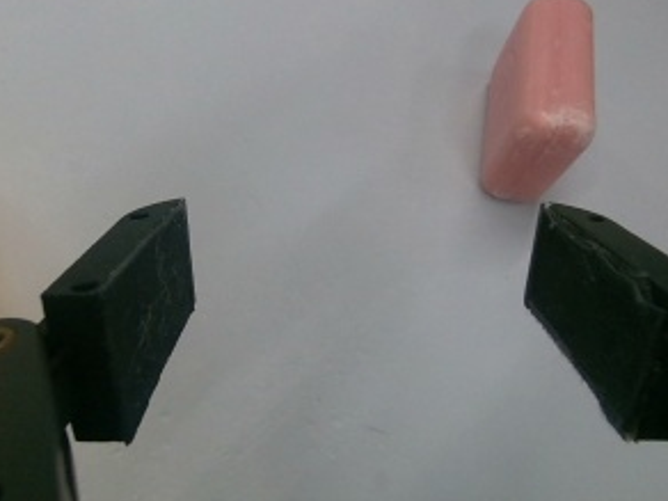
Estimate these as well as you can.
Distance of the spot at (426,8) from the lens? (Unit: m) Answer in JSON.
Answer:
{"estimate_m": 0.271}
Distance, the block located at (538,94) to the spot at (426,8)? (Unit: m) Answer in JSON.
Answer:
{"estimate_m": 0.118}
Quick one: depth of the block located at (538,94)? (Unit: m) Answer in JSON.
Answer:
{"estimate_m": 0.184}
If I'm looking through this camera, how far away is the spot at (438,474)? (Unit: m) Answer in JSON.
Answer:
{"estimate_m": 0.178}
Given the spot at (46,60) and the spot at (625,410), return the one closer to the camera. Answer in JSON.
Answer:
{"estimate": "spot at (625,410)"}
What's the depth to the spot at (72,85)? (Unit: m) Answer in JSON.
Answer:
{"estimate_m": 0.239}
